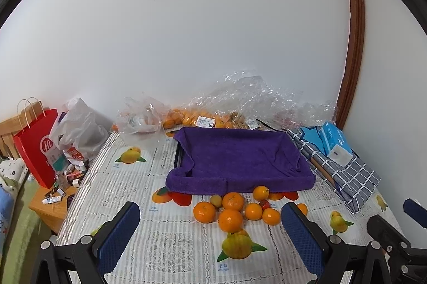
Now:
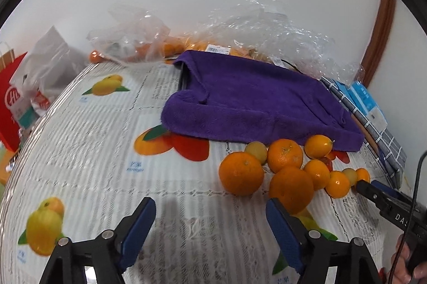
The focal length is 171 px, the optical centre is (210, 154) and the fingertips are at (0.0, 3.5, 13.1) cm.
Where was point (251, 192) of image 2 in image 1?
[208, 221]
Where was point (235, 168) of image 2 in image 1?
[199, 210]
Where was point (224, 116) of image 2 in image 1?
[197, 183]
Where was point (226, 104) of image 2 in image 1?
[204, 171]
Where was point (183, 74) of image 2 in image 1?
[178, 152]
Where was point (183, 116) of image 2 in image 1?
[176, 183]
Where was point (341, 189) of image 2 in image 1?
[273, 220]
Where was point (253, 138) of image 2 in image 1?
[215, 192]
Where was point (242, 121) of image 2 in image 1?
[207, 184]
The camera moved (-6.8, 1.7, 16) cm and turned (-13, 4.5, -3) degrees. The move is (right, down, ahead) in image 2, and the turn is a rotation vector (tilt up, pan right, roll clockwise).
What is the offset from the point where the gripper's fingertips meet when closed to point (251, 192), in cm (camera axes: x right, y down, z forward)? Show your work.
In image 1: (208, 221)
Lens distortion: small
With the camera's turn undone = (208, 221) rotated by (13, -4.5, 3) degrees = (193, 179)
Shift in x = 193 - 251 = -58 px
Pixels from centre = 193 - 210 = -17 px
Depth = (focal length * move right - pixels from centre * move ahead) / shift = (171 * (-6.8) - (-17) * 16) / (-58) = (-1162.8 - (-272)) / (-58) = -890.8 / (-58) = 15.4 cm
Right of the camera = (x - centre x) * depth / focal length = (251 - 210) * 15.4 / 171 = 3.7 cm
Down from the camera = (y - centre y) * depth / focal length = (192 - 154) * 15.4 / 171 = 3.4 cm
Offset = (right, down, depth) - fingertips = (3.7, 3.4, 15.4) - (0.0, 3.5, 13.1) = (3.7, -0.1, 2.3) cm
Between the fingers? no
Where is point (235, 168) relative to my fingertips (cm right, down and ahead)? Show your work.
In image 1: (199, 210)
Lens distortion: small
With the camera's turn undone = (199, 210) rotated by (13, -4.5, 3) degrees = (184, 169)
Shift in x = 184 - 235 = -51 px
Pixels from centre = 184 - 210 = -26 px
Depth = (focal length * move right - pixels from centre * move ahead) / shift = (171 * (-6.8) - (-26) * 16) / (-51) = (-1162.8 - (-416)) / (-51) = -746.8 / (-51) = 14.6 cm
Right of the camera = (x - centre x) * depth / focal length = (235 - 210) * 14.6 / 171 = 2.1 cm
Down from the camera = (y - centre y) * depth / focal length = (168 - 154) * 14.6 / 171 = 1.2 cm
Offset = (right, down, depth) - fingertips = (2.1, 1.2, 14.6) - (0.0, 3.5, 13.1) = (2.1, -2.3, 1.5) cm
Between the fingers? no
